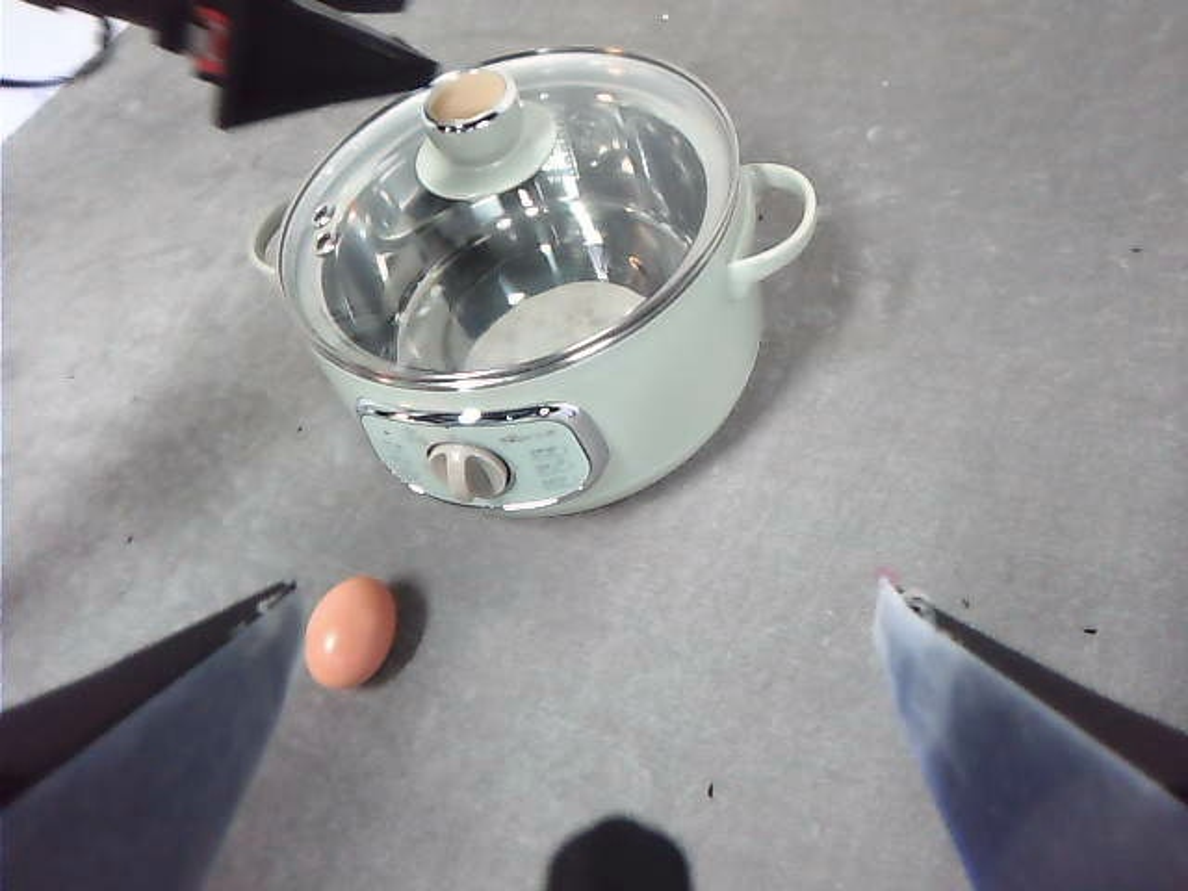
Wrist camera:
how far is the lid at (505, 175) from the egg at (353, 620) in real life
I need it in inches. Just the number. 9.1
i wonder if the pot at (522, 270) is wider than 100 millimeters Yes
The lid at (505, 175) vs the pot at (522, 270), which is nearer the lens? lid
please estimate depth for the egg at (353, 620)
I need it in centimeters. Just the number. 42.3
